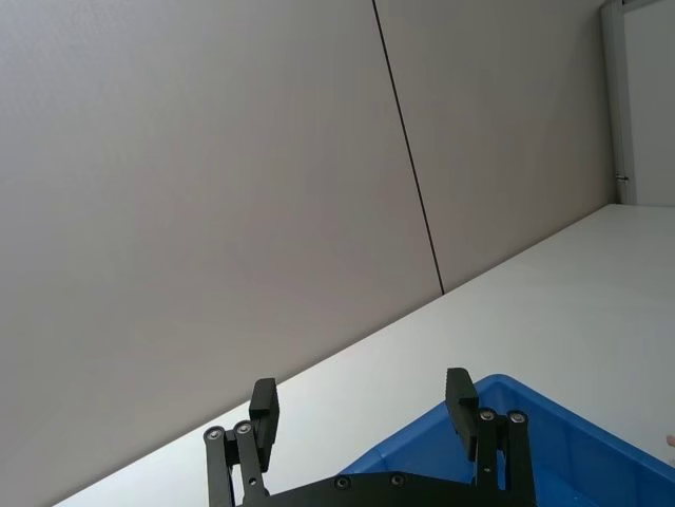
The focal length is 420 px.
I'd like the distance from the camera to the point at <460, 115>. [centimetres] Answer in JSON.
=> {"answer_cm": 60.8}
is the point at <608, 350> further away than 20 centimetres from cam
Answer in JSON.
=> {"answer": true}
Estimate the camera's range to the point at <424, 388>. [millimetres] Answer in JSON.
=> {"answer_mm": 457}
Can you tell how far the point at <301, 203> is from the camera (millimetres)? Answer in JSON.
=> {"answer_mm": 521}
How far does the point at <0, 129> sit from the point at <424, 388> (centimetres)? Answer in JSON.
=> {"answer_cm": 49.2}
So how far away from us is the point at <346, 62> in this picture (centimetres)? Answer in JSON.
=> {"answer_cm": 52.2}
